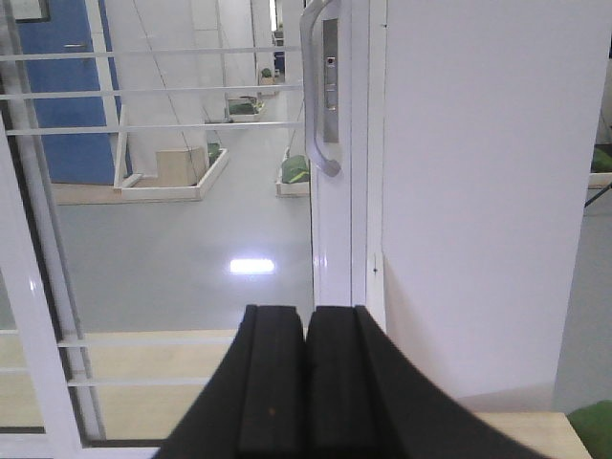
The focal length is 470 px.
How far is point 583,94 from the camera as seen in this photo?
82.3cm

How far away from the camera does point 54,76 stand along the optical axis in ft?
2.838

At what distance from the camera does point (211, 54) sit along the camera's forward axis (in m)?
0.828

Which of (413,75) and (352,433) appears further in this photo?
(413,75)

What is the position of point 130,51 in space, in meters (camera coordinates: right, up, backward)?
(-0.299, 0.280, -0.832)

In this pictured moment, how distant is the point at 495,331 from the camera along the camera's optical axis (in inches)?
38.63

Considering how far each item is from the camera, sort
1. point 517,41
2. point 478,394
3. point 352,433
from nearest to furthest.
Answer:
point 352,433
point 517,41
point 478,394

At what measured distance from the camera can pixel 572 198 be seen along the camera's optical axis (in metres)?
0.884

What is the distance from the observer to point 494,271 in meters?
0.939

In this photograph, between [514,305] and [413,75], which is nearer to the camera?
[413,75]

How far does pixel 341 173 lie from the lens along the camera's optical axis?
87.3 centimetres

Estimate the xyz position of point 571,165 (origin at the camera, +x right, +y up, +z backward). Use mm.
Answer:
(483, 84, -864)

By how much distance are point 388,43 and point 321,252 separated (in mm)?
400

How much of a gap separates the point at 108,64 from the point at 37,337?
0.602m

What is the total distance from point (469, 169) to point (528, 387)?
0.505m

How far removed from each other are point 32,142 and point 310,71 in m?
0.543

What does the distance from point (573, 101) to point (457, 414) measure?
0.903 meters

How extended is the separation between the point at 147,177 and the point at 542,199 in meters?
0.745

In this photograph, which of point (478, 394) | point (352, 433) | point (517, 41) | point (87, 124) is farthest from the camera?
point (478, 394)

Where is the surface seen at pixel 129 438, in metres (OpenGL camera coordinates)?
(-0.412, -0.538, -1.139)

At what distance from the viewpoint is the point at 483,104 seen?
83.6 centimetres

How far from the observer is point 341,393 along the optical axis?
81 mm

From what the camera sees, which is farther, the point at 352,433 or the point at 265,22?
the point at 265,22
